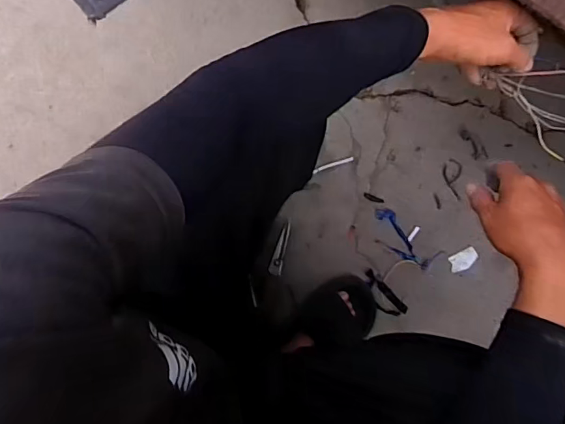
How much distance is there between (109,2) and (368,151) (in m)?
0.539

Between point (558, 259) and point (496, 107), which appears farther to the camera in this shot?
point (496, 107)

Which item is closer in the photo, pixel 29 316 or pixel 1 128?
pixel 29 316

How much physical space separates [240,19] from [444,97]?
423 mm

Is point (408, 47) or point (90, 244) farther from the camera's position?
point (408, 47)

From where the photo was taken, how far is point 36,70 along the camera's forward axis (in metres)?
0.806

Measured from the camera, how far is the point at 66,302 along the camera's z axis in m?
0.202

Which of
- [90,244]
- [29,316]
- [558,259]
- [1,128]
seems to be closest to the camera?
[29,316]

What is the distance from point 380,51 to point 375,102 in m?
0.474

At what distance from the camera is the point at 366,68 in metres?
0.427

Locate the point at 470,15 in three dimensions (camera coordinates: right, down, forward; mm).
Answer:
(176, -185, 441)

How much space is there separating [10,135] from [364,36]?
0.688 m

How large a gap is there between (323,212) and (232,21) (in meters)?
0.397

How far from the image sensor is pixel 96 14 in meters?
0.476

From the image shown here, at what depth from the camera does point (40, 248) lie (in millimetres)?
202

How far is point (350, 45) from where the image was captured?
0.405 metres

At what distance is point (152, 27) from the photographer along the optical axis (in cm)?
83.4

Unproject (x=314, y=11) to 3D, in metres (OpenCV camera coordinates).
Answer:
(0.061, -0.388, 0.893)

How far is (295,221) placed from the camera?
0.865m

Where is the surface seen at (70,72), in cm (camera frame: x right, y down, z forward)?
(-38.3, -25.1, 81.0)

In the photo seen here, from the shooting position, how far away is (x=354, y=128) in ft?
2.885

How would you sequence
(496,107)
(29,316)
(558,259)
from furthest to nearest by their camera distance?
(496,107) → (558,259) → (29,316)

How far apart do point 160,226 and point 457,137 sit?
77.9 centimetres
